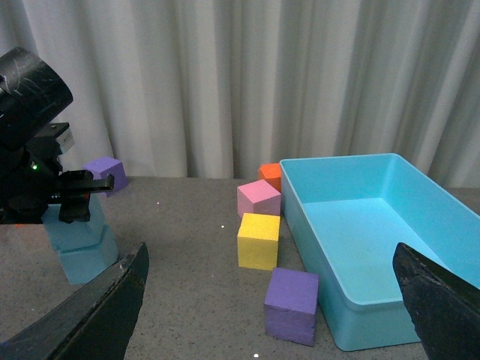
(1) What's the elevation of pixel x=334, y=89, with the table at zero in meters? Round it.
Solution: Approx. 0.20 meters.
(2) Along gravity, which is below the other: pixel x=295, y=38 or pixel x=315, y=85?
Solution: Pixel x=315, y=85.
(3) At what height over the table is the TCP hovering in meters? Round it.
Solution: Approx. 0.27 meters.
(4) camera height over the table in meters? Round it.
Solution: Approx. 0.34 meters.
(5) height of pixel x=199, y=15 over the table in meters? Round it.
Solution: Approx. 0.33 meters.
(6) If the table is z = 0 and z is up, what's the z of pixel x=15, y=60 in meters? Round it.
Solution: Approx. 0.31 meters.
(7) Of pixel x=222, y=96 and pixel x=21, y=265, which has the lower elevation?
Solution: Pixel x=21, y=265.
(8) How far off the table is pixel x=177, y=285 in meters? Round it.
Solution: Approx. 0.00 meters.
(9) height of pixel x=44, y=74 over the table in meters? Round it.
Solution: Approx. 0.30 meters.
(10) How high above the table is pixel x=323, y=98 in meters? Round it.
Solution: Approx. 0.17 meters.
